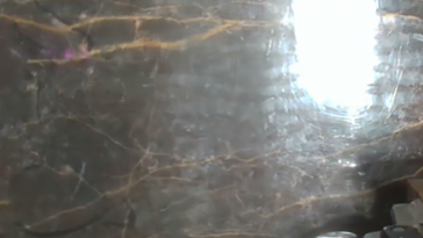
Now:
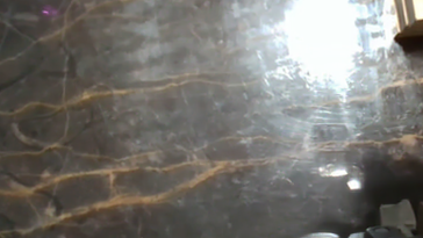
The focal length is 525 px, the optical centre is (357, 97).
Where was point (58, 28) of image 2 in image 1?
[124, 185]
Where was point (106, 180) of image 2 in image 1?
out of view
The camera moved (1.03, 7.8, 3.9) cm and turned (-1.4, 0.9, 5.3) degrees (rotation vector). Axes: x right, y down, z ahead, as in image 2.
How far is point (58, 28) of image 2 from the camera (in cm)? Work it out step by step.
In image 1: (124, 185)
Lens distortion: small
Without the rotation = (124, 185) rotated by (1.4, -0.9, -5.3) degrees = (124, 194)
Shift in y = 194 - 28 = 166 px
Pixels from centre = 194 - 97 = 97 px
Depth = (focal length * move down - pixels from centre * move ahead) / shift = (525 * 7.8 - 97 * 3.9) / 166 = (4095 - 378.3) / 166 = 3716.7 / 166 = 22.4 cm
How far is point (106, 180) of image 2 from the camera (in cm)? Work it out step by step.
In image 1: out of view, so can't triangulate
Depth by eye ≈ 22.4 cm
